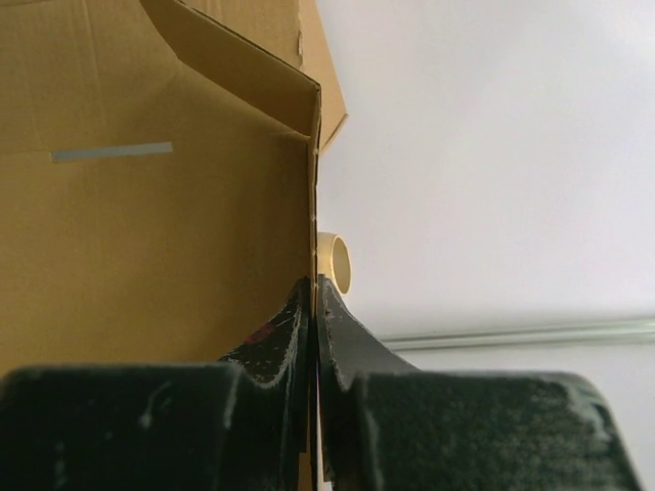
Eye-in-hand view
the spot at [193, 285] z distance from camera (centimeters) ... 16.8
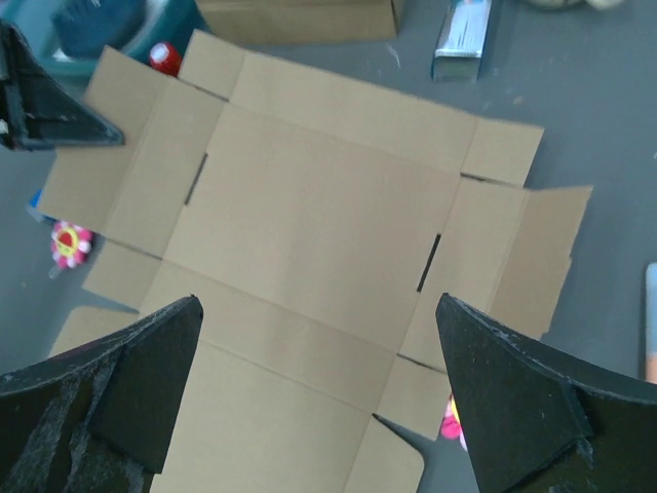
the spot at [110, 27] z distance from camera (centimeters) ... 57.6
